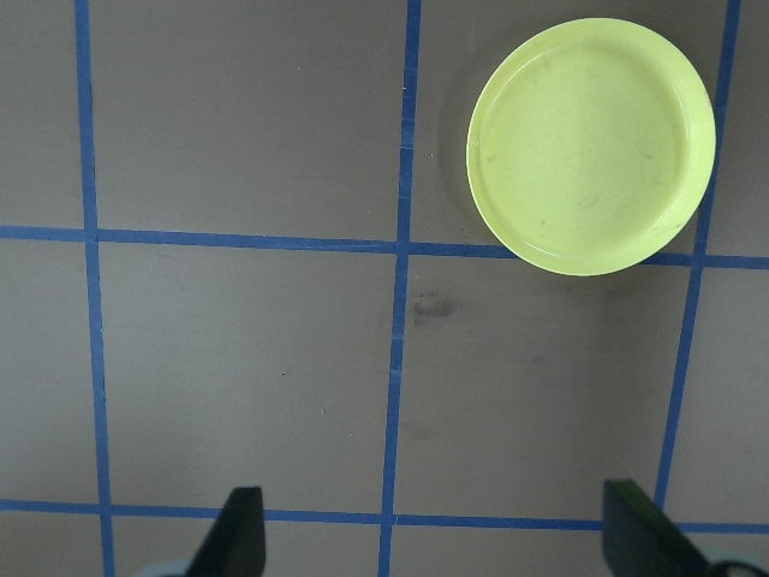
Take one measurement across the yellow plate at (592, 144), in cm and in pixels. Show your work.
True span ≈ 18.8 cm
Opposite edges: (465, 147), (715, 147)
Apparent span = 715 − 465 = 250 px
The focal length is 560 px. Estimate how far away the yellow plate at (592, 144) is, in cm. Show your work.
Distance from the camera = focal length × true span / apparent span = 560 × 18.8 / 250 = 42.1 cm
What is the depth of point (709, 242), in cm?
44.7
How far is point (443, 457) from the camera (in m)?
0.48
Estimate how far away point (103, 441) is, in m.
0.47
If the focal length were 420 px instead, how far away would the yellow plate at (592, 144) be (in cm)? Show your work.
Distance from the camera = focal length × true span / apparent span = 420 × 18.8 / 250 = 31.6 cm
